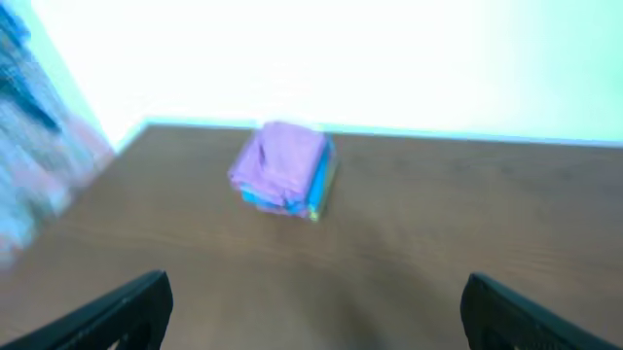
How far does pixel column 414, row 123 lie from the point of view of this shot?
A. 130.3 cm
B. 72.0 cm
B
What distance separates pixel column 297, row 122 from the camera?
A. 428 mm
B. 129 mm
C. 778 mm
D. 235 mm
C
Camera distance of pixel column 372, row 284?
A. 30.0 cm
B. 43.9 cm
B
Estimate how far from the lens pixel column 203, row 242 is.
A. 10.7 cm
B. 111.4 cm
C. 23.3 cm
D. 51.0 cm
D
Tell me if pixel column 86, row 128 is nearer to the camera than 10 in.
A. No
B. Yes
A
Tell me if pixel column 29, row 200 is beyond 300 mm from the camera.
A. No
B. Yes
B
